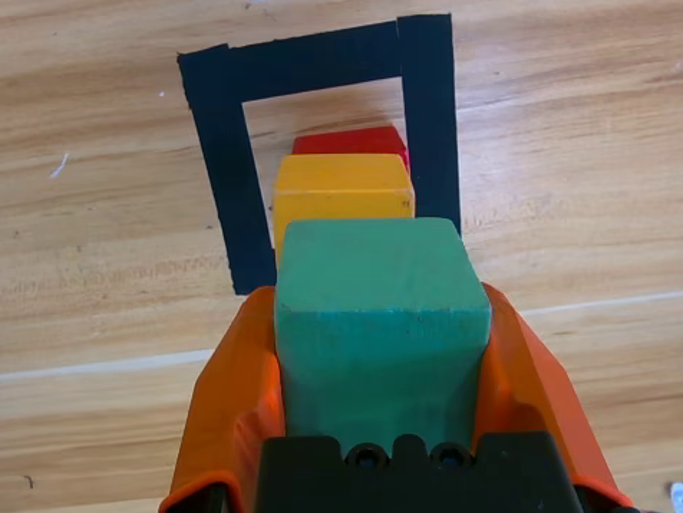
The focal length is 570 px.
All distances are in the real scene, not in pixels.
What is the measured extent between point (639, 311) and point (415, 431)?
18.8 centimetres

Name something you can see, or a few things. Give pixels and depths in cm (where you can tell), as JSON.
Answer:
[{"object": "green cube", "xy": [372, 341], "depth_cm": 11.0}, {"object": "red cube", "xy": [350, 144]}, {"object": "yellow cube", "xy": [342, 190], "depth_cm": 15.1}]

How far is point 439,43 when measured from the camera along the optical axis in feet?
0.696

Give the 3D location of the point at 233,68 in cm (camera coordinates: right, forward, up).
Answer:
(-4.1, 21.5, 7.1)

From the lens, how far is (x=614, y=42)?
212 millimetres

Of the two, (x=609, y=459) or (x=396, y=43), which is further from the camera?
(x=609, y=459)

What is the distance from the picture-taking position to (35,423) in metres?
0.284

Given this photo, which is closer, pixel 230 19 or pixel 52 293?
pixel 230 19

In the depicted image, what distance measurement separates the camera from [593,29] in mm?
211

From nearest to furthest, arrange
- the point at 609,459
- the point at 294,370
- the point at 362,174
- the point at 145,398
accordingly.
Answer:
1. the point at 294,370
2. the point at 362,174
3. the point at 145,398
4. the point at 609,459

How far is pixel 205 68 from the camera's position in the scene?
21.5 cm

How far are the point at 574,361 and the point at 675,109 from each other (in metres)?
0.120

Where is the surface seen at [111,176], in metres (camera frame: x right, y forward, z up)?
(-0.095, 0.231, 0.033)

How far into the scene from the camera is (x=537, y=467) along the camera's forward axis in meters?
0.076

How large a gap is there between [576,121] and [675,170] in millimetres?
49

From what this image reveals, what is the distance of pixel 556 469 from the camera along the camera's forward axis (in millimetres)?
76

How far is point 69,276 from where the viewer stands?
250mm

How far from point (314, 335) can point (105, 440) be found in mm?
230
